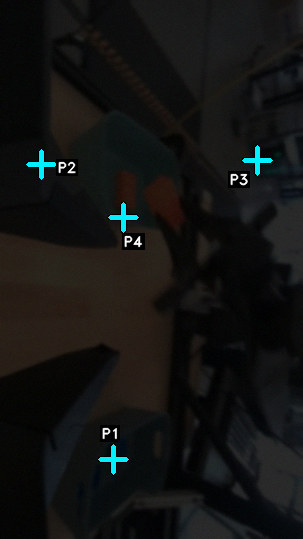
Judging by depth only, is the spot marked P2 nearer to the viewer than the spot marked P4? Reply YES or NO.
YES.
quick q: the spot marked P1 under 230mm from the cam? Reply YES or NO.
NO.
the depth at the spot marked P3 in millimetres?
4640mm.
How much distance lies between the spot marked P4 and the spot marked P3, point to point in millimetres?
About 4901mm, straight-line.
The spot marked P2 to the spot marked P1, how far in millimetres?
Somewhere around 550mm.
